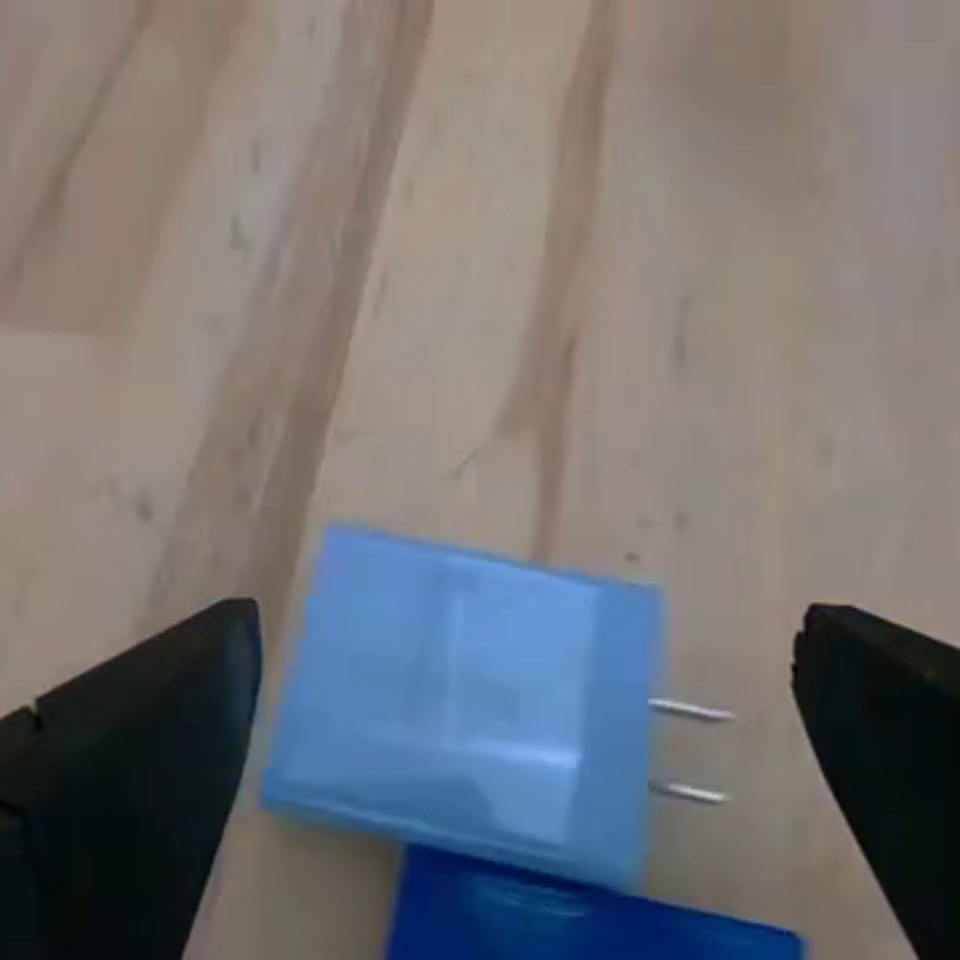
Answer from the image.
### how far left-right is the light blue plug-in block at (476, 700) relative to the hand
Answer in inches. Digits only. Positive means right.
-0.2

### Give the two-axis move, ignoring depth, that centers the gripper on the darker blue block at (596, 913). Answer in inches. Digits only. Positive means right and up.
(0.5, -1.8)

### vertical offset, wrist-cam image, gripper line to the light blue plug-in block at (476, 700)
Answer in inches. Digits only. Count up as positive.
-0.6

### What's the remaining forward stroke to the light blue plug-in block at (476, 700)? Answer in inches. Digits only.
0.3

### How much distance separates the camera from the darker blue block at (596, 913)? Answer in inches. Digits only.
4.9

